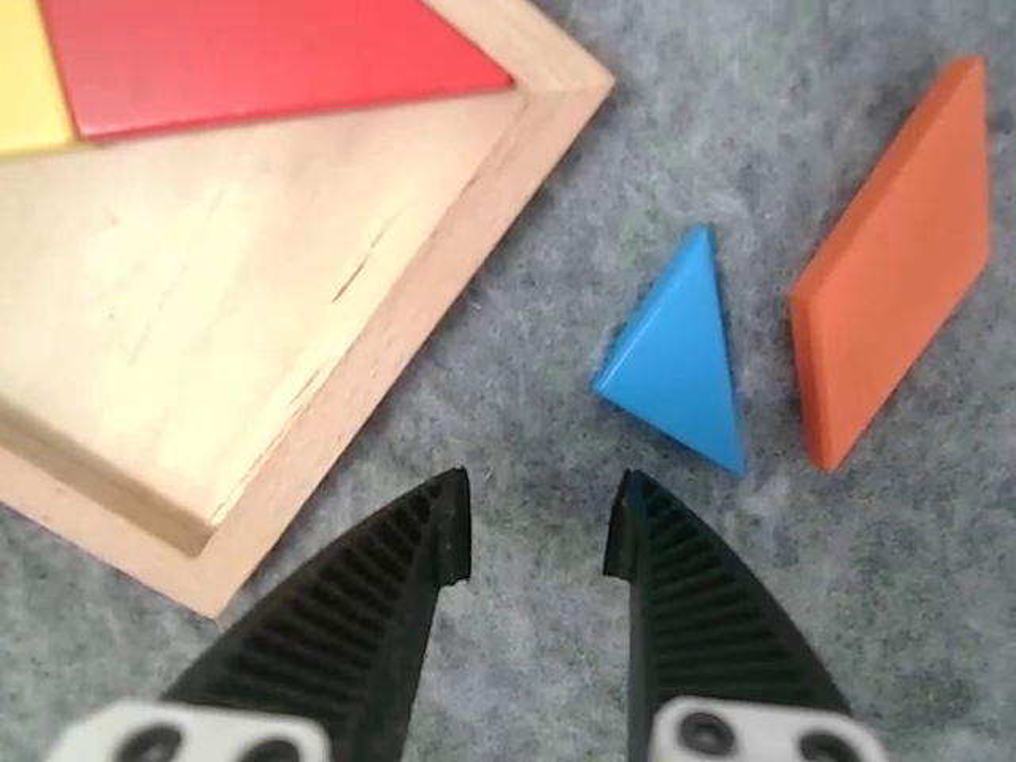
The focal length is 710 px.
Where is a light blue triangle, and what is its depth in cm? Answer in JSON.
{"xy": [675, 357], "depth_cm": 12.8}
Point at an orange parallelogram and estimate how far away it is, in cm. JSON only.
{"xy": [889, 262], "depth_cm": 12.5}
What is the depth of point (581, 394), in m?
0.137
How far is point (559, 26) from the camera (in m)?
0.120
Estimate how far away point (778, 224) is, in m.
0.130
